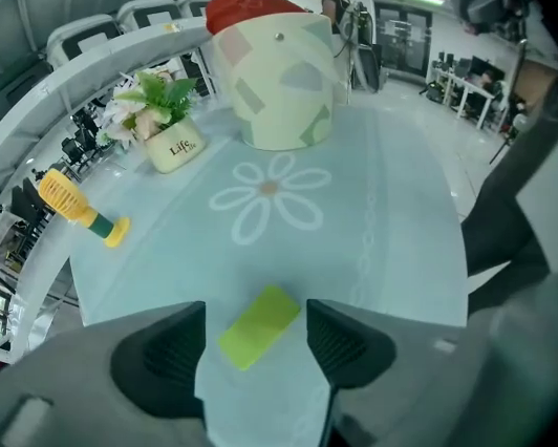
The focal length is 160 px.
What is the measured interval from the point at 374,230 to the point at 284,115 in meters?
0.187

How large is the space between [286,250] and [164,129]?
0.975 ft

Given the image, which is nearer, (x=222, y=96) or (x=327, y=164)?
(x=327, y=164)

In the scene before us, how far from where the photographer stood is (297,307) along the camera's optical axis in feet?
0.346

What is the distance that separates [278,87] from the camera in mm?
167

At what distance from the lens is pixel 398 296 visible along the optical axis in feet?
0.361

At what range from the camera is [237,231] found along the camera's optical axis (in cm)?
16.6

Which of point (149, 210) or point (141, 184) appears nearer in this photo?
point (149, 210)

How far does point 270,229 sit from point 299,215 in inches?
1.36

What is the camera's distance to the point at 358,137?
0.802 ft

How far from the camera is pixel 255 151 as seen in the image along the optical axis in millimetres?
255

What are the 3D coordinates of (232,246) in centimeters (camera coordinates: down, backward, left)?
(2.3, -15.6, 4.8)

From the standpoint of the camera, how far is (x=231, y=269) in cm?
14.2

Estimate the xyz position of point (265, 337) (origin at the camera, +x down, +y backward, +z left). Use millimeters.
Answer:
(79, -95, 7)

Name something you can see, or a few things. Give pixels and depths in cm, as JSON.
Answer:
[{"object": "green block", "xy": [259, 328], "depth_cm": 9.8}]

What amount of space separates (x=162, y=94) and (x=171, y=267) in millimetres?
277

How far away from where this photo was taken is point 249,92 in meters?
0.178
